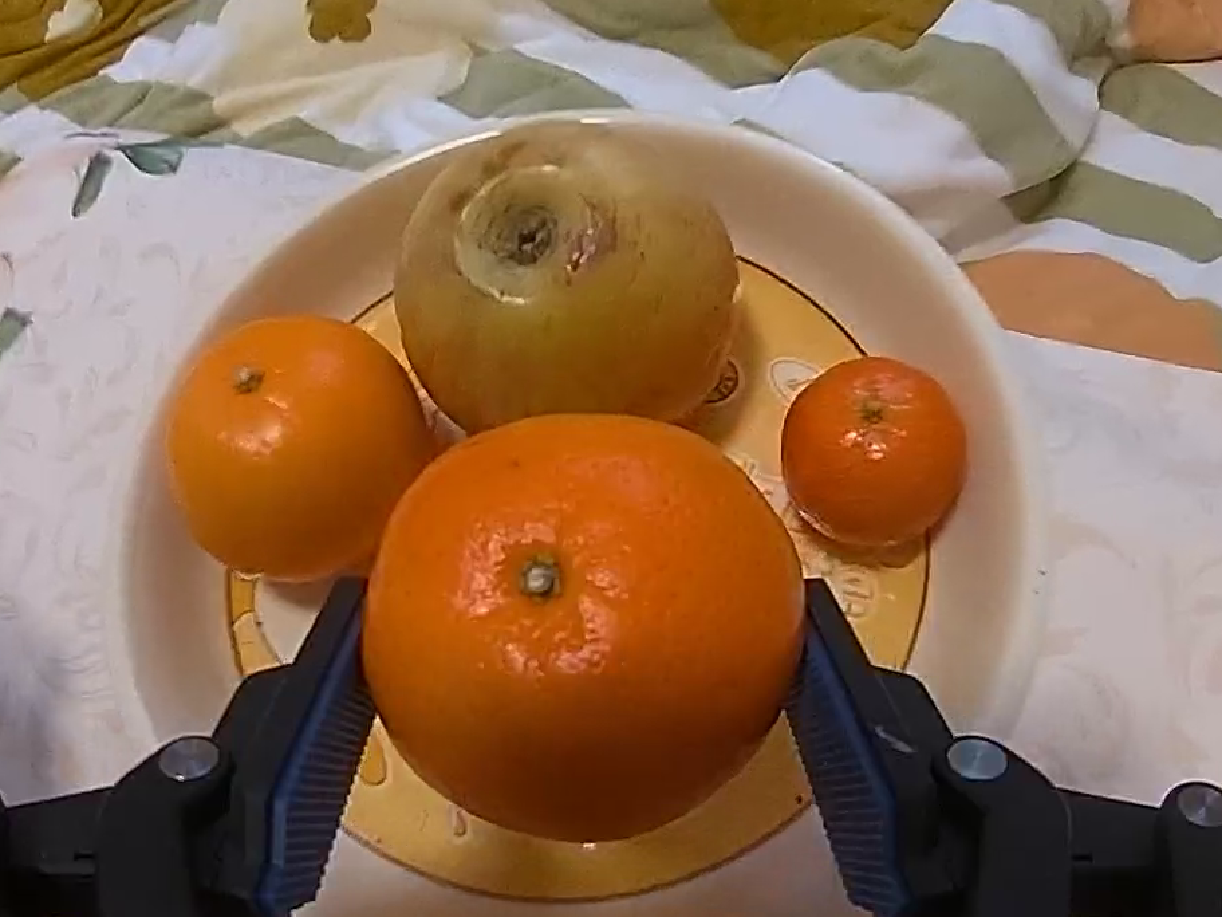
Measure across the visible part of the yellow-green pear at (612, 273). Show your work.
Real span ≈ 6.9 cm
Opposite edges: (393, 285), (739, 267)
Span in the image = sqrt((739 - 393)^2 + (285 - 267)^2) = 346 px
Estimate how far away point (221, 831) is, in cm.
6.6
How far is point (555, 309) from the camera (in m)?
0.145
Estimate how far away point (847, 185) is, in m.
0.178
